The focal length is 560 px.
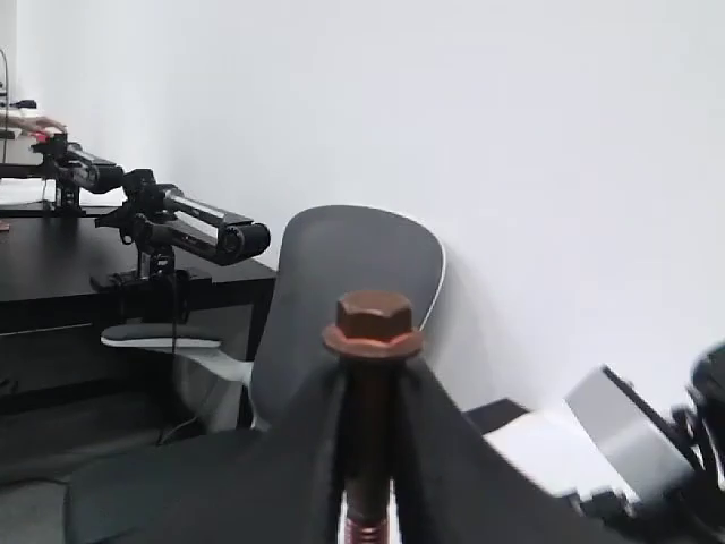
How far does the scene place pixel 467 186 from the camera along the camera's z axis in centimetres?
101.7

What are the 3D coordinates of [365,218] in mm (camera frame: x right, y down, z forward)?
(4, -63, 1190)

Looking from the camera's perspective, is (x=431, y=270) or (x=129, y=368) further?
(x=129, y=368)

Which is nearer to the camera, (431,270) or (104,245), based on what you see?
(431,270)

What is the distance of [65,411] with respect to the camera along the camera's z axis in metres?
1.961

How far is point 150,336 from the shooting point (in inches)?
48.27

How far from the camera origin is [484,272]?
0.999 metres

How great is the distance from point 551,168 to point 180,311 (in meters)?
0.896

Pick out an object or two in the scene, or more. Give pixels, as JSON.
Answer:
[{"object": "bolt", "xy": [372, 329]}]

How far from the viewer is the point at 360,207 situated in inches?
47.90

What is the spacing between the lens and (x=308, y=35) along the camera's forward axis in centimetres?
133.8

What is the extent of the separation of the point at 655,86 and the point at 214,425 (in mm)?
1634

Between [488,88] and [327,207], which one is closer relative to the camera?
[488,88]

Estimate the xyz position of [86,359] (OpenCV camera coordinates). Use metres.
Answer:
(-1.098, 0.445, 2.239)

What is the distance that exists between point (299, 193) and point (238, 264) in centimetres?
31.8

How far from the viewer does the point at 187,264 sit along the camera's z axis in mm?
1459

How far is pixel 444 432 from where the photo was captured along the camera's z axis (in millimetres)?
85

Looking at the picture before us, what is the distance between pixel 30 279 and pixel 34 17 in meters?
2.650
